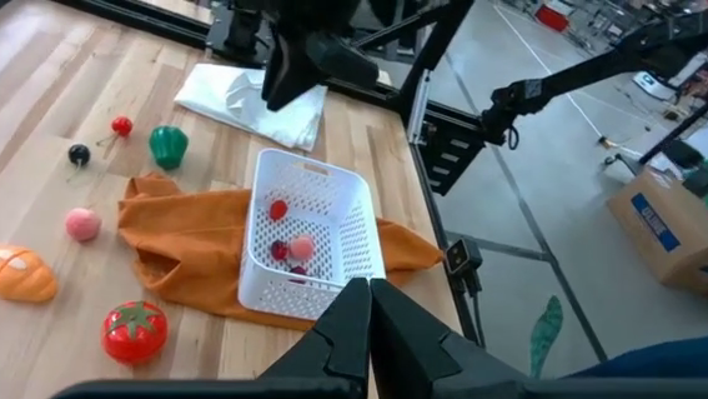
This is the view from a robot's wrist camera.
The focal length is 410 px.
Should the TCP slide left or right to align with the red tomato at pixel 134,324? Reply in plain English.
To line up with the red tomato at pixel 134,324, the gripper must shift left.
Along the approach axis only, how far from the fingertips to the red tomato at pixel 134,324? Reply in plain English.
For the fingertips to be even with the red tomato at pixel 134,324, the arm must advance 202 millimeters.
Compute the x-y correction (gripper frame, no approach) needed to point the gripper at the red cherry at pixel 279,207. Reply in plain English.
The in-plane displacement from the gripper axis to the red cherry at pixel 279,207 amounts to 91 millimeters left and 102 millimeters down.
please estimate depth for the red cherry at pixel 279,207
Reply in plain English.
The range from the camera to the red cherry at pixel 279,207 is 541 millimeters.
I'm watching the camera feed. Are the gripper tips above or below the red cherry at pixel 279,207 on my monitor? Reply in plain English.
In the shot, the gripper tips are below the red cherry at pixel 279,207.
